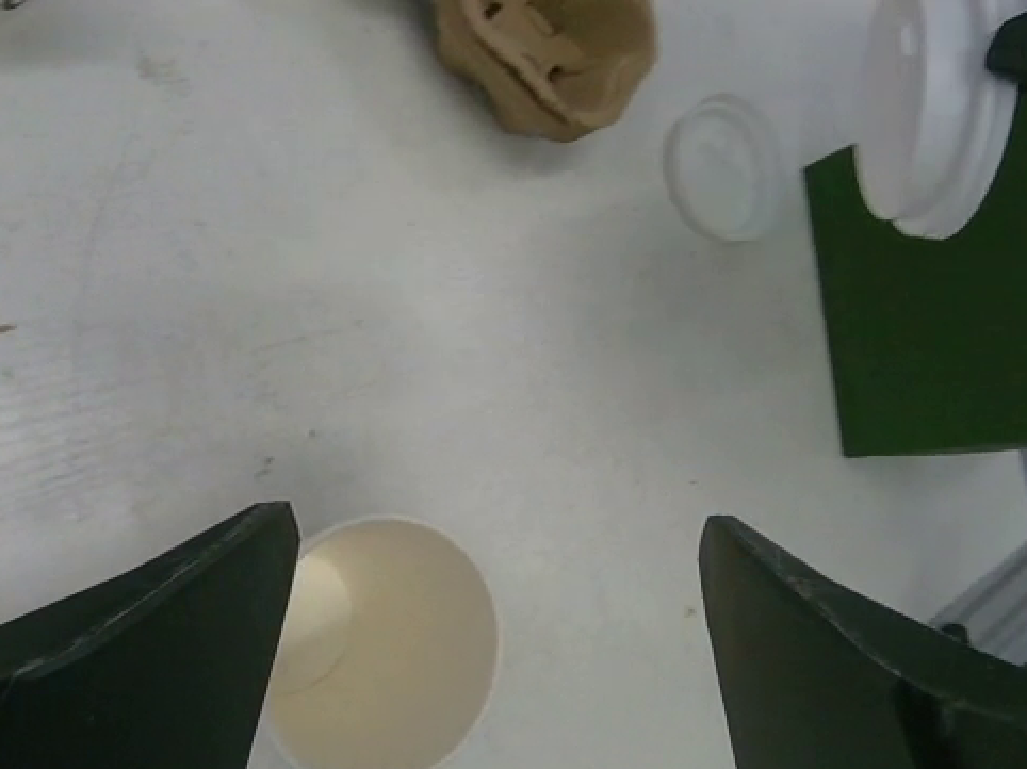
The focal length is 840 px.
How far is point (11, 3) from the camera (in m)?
0.31
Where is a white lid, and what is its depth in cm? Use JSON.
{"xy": [723, 156], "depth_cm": 53.7}
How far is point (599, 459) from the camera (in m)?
0.47
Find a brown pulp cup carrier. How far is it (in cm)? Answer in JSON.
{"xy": [542, 7], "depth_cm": 44.1}
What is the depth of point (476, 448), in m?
0.42
